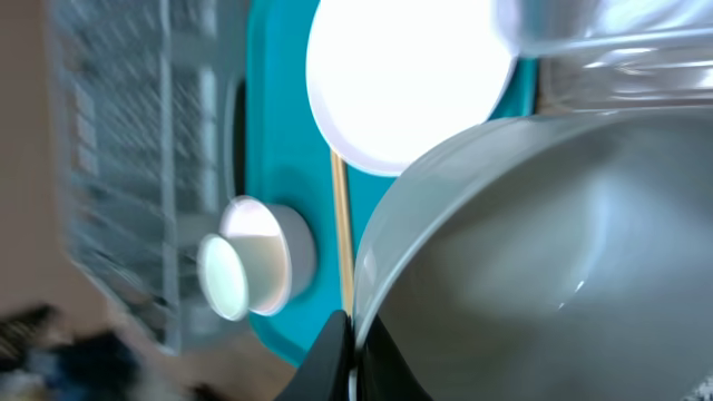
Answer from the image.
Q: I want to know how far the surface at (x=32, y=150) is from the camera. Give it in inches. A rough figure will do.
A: 33in
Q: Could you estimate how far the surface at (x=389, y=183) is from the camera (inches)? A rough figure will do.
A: 12in
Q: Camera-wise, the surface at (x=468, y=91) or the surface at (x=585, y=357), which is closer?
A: the surface at (x=585, y=357)
